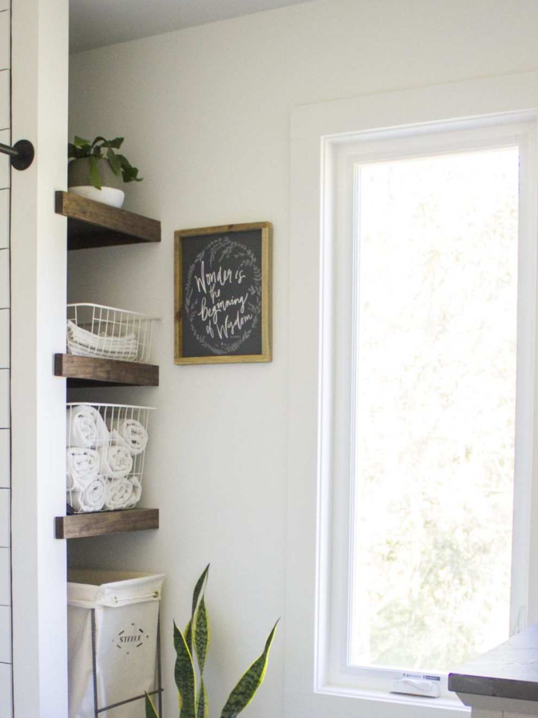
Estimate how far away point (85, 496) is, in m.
2.828
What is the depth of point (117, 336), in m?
3.086
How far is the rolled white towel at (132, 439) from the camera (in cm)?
299.4
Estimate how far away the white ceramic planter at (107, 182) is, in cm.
295.1
